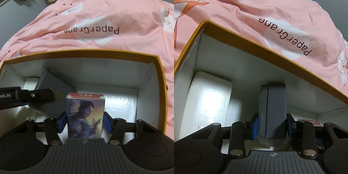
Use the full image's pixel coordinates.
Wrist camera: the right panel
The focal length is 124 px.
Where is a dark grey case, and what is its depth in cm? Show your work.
Location: (273, 109)
Opposite edges: (258, 114), (286, 114)
Span in pixels = 286 - 258 = 28 px
Physical span ~ 3.1 cm
Depth = focal length * physical span / span in pixels = 124 * 3.1 / 28 = 13.7 cm
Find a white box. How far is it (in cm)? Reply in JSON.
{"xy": [206, 102], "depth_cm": 13.6}
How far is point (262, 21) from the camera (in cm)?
26.8
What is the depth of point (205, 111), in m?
0.13
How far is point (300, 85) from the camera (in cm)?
17.1
